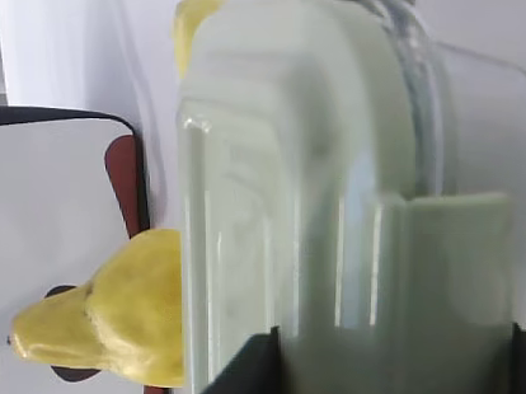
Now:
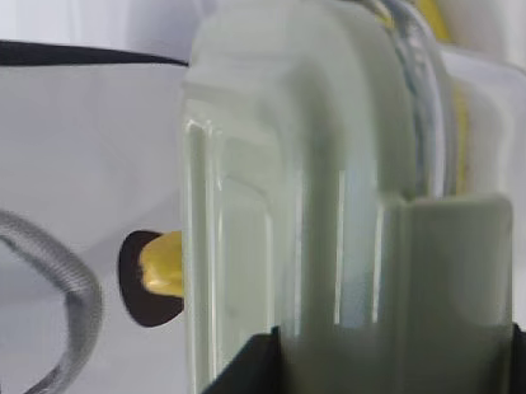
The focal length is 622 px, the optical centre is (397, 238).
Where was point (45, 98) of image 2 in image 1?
out of view
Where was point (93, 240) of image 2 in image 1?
[11, 297]
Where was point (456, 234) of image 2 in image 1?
moved
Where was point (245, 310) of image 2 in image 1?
moved
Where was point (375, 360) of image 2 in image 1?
moved
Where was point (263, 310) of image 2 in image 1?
moved
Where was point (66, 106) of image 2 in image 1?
out of view
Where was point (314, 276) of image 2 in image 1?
moved
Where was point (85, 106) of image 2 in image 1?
out of view
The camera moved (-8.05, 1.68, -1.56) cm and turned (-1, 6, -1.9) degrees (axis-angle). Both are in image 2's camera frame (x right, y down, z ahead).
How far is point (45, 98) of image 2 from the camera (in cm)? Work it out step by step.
Same point in image 1: out of view, so can't triangulate
Depth ≈ 30.9 cm
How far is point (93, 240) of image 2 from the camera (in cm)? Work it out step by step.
Same point in image 1: (11, 297)
Lens distortion: small
With the camera's turn undone = (11, 297) rotated by (1, -6, 1.9) degrees = (-87, 275)
Shift in x = -87 - 93 = -180 px
Pixels from centre = -87 - 397 = -484 px
Depth = (focal length · move right - pixels from centre · move ahead) / shift = (622 · (-8.05) - (-484) · (-1.56)) / (-180) = (-5007.1 - 755.04) / (-180) = -5762.14 / (-180) = 32.0 cm
